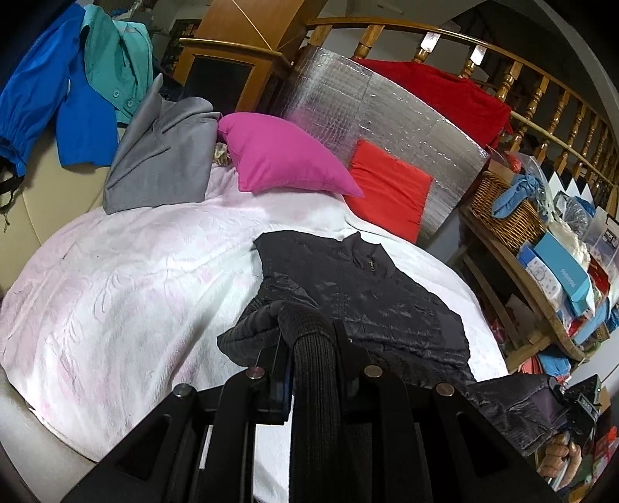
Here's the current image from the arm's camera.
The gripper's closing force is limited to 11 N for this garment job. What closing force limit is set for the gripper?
The closing force limit is 11 N.
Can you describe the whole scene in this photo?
A dark quilted jacket lies on a bed or couch with a pale cover, with colourful cushions and a grey cloth behind it and blue and green clothes hanging at the upper left. A cluttered wooden shelf and a wooden railing are on the right, and black gripper parts reach in from the bottom. A person's hand holding a black device shows at the lower right.
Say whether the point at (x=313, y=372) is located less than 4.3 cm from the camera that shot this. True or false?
false
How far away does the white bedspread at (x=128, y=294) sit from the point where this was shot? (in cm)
approximately 27.7 cm
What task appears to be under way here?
A dark jacket is being handled on the bed, possibly to fold it.
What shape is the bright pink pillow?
It is roughly rectangular with pointed corners.
